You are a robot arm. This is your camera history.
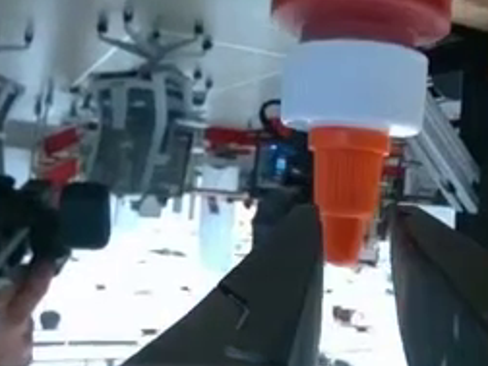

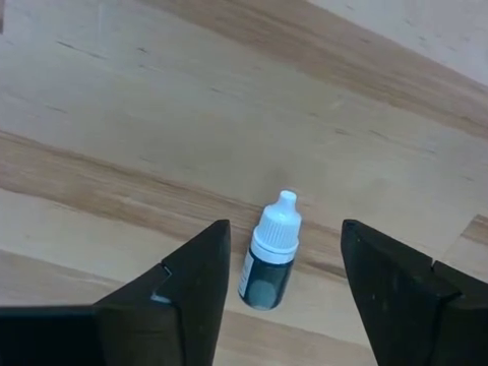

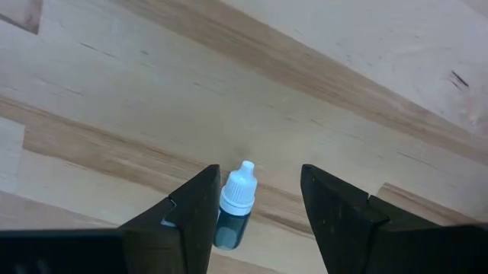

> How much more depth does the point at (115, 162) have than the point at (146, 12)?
How much farther the point at (115, 162) is than the point at (146, 12) from the camera: 1.0 in.
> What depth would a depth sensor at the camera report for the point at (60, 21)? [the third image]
The depth of the point at (60, 21) is 4.0 in.
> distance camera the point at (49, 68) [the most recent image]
The depth at the point at (49, 68) is 4.2 in.
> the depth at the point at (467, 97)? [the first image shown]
The depth at the point at (467, 97) is 14.2 in.
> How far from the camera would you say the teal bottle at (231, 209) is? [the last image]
Looking through the camera, the teal bottle at (231, 209) is about 4.7 in away.
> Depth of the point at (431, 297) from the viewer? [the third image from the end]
The depth of the point at (431, 297) is 3.4 in.
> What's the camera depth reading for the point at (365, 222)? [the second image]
In camera coordinates, the point at (365, 222) has a depth of 5.3 in.
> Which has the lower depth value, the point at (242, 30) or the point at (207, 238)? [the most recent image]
In the comparison between the point at (242, 30) and the point at (207, 238), the closer to the camera is the point at (207, 238).
